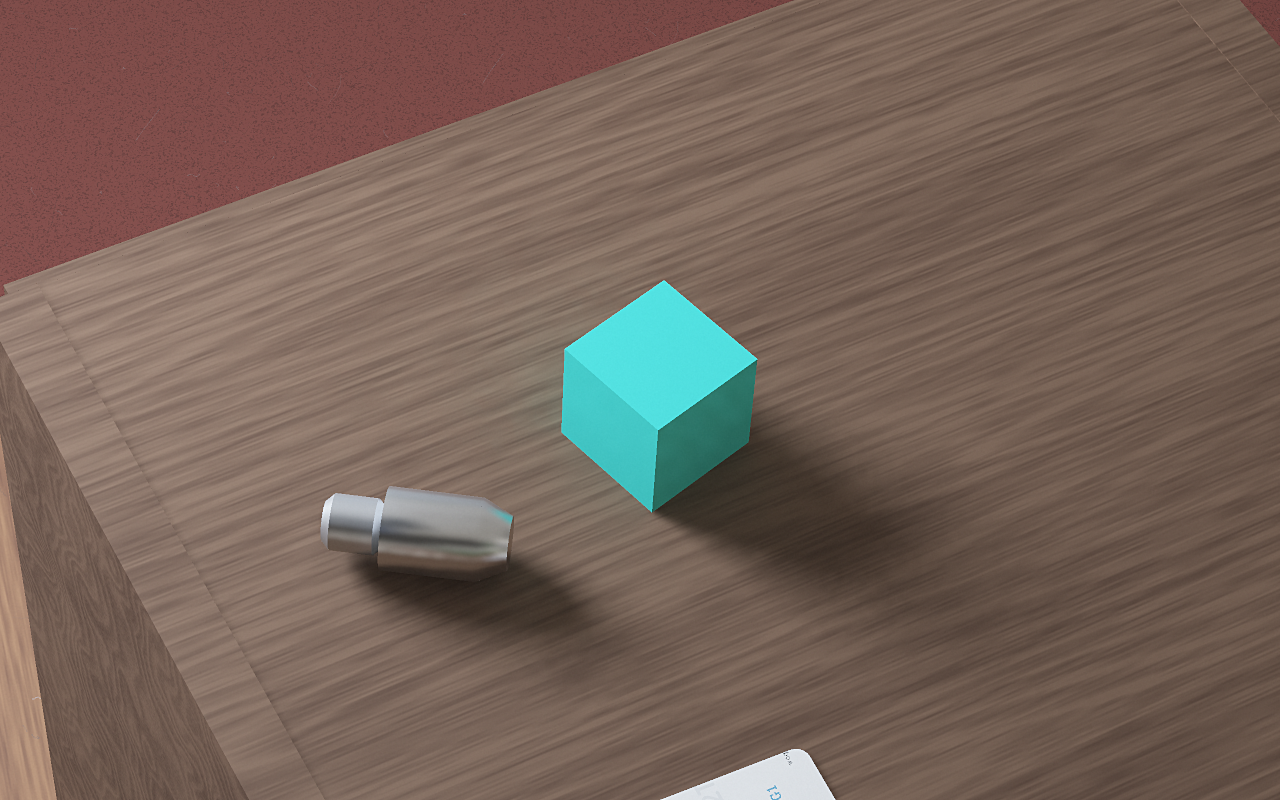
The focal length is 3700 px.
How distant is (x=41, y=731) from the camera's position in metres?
1.120

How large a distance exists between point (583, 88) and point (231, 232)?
0.100m

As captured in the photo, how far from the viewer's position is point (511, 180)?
3.026 feet

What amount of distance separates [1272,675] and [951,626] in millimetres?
73

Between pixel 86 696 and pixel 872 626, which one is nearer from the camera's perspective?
pixel 872 626

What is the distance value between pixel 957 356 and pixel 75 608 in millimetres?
228

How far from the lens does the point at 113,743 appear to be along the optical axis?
3.091 ft

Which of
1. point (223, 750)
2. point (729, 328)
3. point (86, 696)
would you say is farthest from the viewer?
point (86, 696)

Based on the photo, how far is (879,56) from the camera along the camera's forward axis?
3.129 feet

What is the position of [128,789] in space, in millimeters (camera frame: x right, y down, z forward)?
(-131, 100, 946)

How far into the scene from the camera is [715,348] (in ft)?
2.793

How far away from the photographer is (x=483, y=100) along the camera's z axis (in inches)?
85.45

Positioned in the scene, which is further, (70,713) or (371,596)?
(70,713)

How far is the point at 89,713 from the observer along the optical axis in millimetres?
959

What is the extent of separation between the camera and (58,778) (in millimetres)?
1048

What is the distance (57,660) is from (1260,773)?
1.081 feet

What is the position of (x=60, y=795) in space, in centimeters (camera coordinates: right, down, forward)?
(-16.5, 11.3, 105.6)
